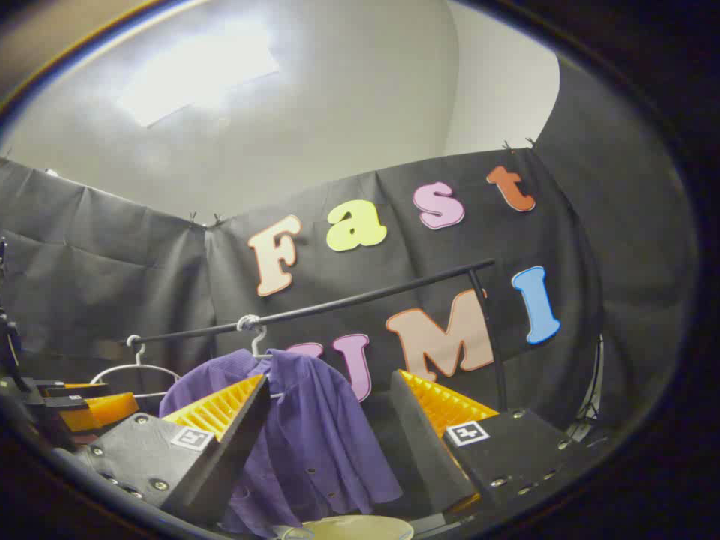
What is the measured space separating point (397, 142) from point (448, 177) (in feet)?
2.53

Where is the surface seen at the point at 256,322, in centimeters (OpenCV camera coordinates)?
(-19.1, 11.3, 40.9)

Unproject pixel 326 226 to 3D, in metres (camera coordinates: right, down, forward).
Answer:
(-0.129, -0.197, 0.926)

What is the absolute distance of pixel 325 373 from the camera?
1.439 feet

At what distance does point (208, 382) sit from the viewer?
301mm

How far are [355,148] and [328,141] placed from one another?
0.643ft

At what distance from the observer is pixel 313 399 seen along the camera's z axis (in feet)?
1.30

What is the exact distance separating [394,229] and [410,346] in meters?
0.47

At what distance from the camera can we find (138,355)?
359 millimetres

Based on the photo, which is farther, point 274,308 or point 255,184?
point 255,184

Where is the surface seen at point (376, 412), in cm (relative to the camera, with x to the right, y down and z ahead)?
(6.7, 51.0, 63.7)

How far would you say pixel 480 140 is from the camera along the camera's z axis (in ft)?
3.88

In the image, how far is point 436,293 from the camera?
741 millimetres

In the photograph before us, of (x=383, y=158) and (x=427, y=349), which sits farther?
(x=383, y=158)

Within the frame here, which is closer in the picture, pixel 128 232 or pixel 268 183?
pixel 128 232

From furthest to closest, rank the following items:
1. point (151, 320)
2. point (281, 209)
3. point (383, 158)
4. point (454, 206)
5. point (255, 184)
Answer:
point (383, 158), point (255, 184), point (281, 209), point (454, 206), point (151, 320)

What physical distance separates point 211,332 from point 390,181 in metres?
0.94

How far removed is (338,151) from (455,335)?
1420 millimetres

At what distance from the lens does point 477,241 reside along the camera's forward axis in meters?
0.80

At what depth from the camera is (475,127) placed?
120.8 centimetres

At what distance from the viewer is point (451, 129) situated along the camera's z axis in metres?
1.40

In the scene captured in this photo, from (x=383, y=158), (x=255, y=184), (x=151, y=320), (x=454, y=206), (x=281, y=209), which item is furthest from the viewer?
(x=383, y=158)

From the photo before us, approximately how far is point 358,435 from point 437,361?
359 mm
